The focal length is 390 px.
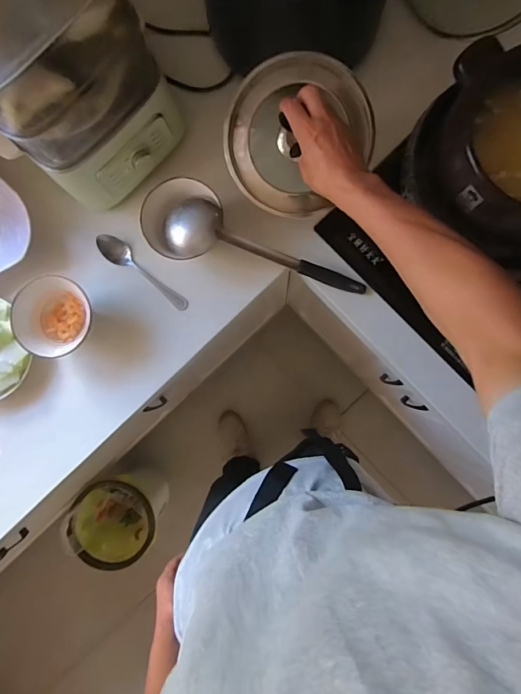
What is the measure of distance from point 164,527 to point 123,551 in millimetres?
355

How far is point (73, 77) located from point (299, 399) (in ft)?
3.835

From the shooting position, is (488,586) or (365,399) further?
(365,399)

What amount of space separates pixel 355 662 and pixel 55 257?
25.83 inches

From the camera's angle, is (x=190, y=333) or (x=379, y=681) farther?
(x=190, y=333)

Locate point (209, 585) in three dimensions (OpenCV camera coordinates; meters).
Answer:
(-0.046, 0.219, 0.355)

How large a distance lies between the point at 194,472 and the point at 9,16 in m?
1.427

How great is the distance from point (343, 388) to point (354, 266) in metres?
0.818

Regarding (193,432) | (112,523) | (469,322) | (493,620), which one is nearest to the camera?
(493,620)

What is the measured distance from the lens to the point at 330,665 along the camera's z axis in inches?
8.43

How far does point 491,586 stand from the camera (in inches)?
8.02

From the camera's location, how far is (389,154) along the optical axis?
61.8 centimetres

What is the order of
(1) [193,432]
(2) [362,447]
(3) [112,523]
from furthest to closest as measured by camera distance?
1. (1) [193,432]
2. (2) [362,447]
3. (3) [112,523]

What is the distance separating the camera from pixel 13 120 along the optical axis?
17.86 inches

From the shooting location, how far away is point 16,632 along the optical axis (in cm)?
126.9

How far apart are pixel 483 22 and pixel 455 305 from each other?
0.626 meters

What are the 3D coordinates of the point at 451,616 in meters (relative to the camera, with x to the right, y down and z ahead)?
(0.103, 0.146, 0.211)

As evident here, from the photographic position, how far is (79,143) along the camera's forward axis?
0.539m

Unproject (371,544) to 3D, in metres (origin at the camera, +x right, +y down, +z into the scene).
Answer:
(0.081, 0.144, 0.283)

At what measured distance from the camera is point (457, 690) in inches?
6.99

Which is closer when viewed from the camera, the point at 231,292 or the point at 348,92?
the point at 348,92

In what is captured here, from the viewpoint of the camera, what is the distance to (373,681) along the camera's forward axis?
0.198m

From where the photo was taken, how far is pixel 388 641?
217mm
